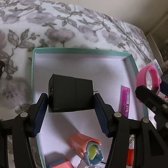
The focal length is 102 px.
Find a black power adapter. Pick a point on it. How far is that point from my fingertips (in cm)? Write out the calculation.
Where the fingertips would meet: pixel (69, 96), depth: about 13.1 cm
Black power adapter: pixel (70, 94), depth: about 10.3 cm
Forward = object depth - fingertip depth = 10.3 - 13.1 = -2.8 cm
Right of the fingertips: about 0.1 cm
Down from the fingertips: about -0.9 cm
Straight-line distance = sqrt(forward^2 + right^2 + down^2) = sqrt((-2.8)^2 + 0.1^2 + (-0.9)^2) = 2.9 cm
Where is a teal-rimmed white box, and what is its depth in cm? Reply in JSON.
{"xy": [33, 71], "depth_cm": 15.1}
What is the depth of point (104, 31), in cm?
27.5
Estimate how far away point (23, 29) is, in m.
0.207
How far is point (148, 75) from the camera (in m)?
0.260
